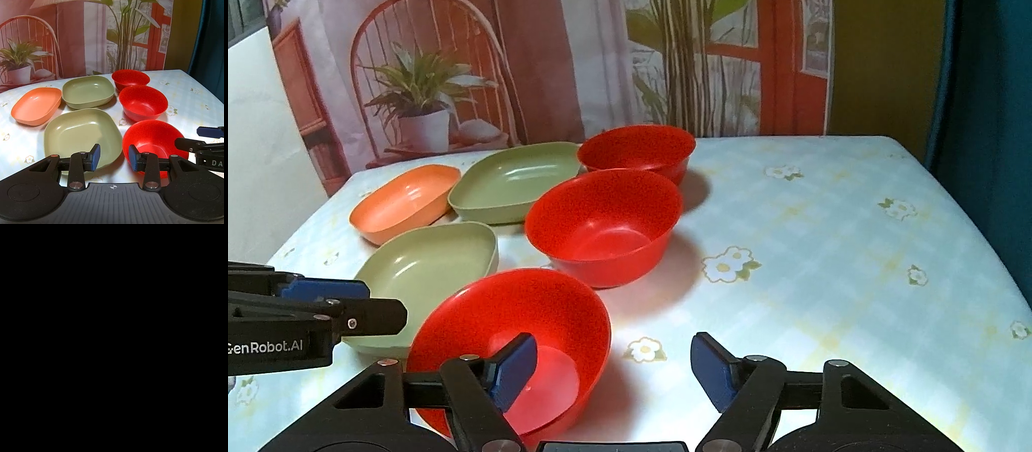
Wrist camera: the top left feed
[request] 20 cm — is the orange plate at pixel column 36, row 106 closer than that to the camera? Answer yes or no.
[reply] no
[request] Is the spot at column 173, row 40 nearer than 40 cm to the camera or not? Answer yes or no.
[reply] no
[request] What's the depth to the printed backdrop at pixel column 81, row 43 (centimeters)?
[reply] 48.2
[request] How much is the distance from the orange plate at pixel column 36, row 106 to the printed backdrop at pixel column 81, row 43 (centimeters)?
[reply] 32.2
